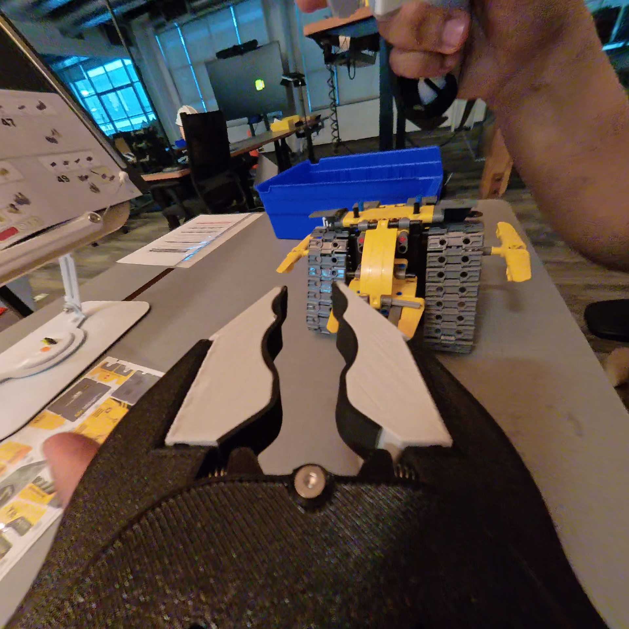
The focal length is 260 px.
What's the depth to the grey bench at <510, 391>?
A) 211 mm
B) 99 mm
A

Is pixel <159, 429> nearer than 100 mm to the camera or not?
A) No
B) Yes
B

How much distance lies between the grey bench at <510, 391> and pixel <159, 429>, point to point?
A) 246 mm
B) 153 mm
A

please estimate depth for pixel <28, 441>
A) 171 mm
B) 247 mm
B

Checking: how far is pixel <198, 265> from my camera right now?
A) 201 mm
B) 499 mm
C) 128 mm
D) 317 mm
B

Please tell me whether pixel <188, 199> or pixel <369, 247> is farther from the camera.
A) pixel <188, 199>
B) pixel <369, 247>
A

